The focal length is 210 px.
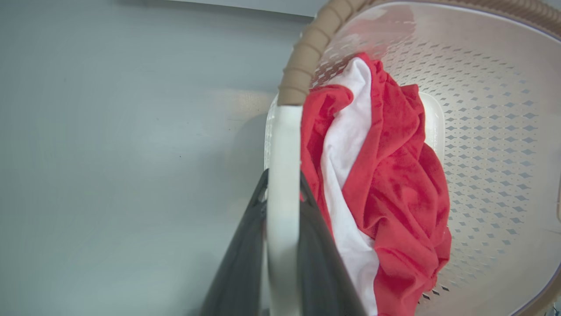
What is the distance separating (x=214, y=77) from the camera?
216mm

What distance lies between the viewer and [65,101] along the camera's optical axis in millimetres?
178

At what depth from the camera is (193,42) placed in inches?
8.13

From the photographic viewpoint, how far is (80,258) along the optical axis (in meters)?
0.188

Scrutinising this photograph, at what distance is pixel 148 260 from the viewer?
205 mm

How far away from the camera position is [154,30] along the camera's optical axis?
0.642 ft

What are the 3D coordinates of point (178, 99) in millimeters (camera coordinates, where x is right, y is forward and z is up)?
(-100, 207, 67)

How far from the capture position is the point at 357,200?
0.487 feet

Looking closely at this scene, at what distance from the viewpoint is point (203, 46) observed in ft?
0.687

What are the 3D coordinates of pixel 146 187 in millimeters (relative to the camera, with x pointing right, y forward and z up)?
(-127, 200, -18)

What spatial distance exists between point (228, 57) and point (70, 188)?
7.47 inches

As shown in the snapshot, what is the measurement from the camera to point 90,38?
0.593 ft

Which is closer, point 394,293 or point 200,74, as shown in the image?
point 394,293

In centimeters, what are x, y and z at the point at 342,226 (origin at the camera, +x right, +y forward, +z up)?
(4.3, 14.9, -4.1)

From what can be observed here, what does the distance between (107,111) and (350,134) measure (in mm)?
212

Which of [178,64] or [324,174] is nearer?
[324,174]

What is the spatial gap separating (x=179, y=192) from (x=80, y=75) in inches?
5.30

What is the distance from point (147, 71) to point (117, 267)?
188 mm

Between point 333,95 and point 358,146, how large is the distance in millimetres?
40

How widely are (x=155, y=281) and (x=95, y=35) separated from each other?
0.777 ft

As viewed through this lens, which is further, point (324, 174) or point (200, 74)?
point (200, 74)
